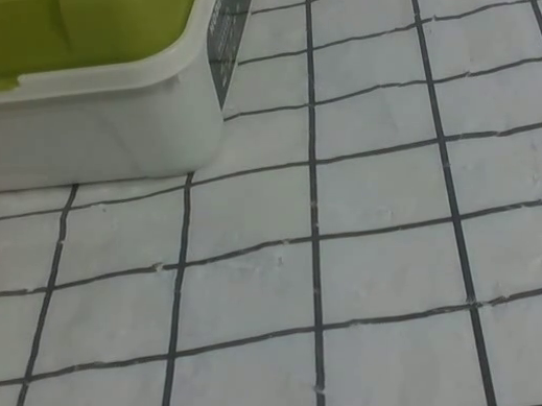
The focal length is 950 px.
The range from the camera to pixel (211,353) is 31.5 cm.
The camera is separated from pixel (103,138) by 37.2 cm.
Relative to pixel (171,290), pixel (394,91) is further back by 5.5 cm.
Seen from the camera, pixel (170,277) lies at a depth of 34.7 cm.
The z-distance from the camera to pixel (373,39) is 43.0 cm.
